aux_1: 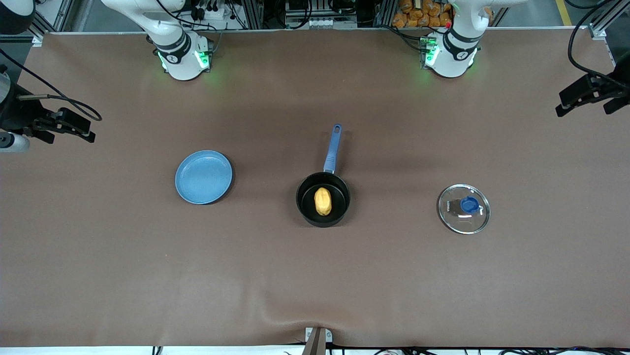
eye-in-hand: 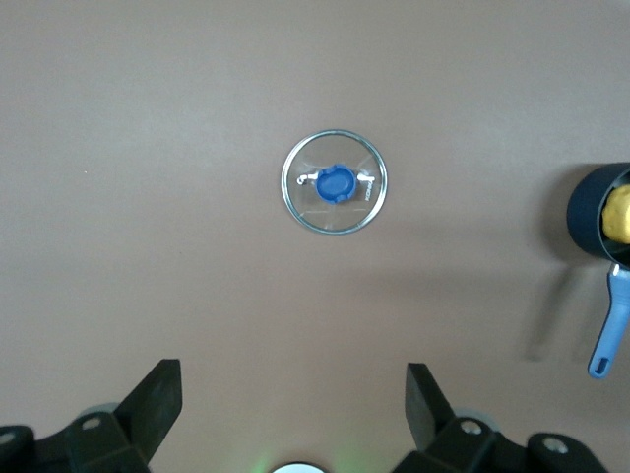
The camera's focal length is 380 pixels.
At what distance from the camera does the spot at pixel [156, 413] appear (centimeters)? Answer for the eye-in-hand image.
12.8

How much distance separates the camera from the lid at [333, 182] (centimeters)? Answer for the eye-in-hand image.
57.8

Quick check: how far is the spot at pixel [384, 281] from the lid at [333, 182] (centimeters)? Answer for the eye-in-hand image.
20.0

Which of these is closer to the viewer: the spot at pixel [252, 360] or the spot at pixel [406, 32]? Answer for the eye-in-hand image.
spot at pixel [406, 32]

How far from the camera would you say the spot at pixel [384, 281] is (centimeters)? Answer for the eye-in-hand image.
66.1

